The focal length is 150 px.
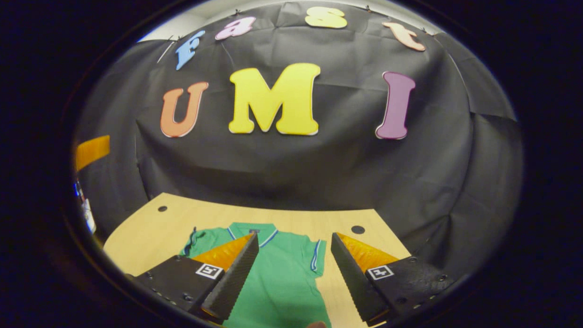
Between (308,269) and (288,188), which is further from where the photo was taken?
(288,188)

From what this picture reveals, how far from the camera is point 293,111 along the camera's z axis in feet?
1.64

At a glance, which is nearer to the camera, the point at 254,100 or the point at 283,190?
the point at 254,100

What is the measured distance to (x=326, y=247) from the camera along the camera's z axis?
390 millimetres

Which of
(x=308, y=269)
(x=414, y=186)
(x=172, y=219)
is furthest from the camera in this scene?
(x=414, y=186)

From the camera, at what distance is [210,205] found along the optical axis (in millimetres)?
567

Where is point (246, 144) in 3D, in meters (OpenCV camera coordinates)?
(-0.172, -0.085, 0.557)

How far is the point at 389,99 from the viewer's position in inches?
16.68

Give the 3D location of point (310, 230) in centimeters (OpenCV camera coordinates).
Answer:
(6.4, 26.1, 47.4)

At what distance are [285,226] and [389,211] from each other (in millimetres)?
480

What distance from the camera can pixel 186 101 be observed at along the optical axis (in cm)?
51.7

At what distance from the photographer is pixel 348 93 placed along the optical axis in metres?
0.45

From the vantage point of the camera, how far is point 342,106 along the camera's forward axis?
470 mm

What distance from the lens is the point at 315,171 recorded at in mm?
565

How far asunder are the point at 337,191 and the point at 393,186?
10.26 inches

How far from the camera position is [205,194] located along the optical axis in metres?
0.65

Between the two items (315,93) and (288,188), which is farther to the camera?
(288,188)

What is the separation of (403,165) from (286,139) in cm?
49.7

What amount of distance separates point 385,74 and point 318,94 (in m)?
0.31

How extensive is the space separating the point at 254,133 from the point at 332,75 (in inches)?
15.17

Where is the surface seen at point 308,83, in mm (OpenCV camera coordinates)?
(59, -329, 464)

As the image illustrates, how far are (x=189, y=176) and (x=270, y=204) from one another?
43.6cm

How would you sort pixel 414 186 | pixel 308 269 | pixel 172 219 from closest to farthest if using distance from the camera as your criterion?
1. pixel 308 269
2. pixel 172 219
3. pixel 414 186
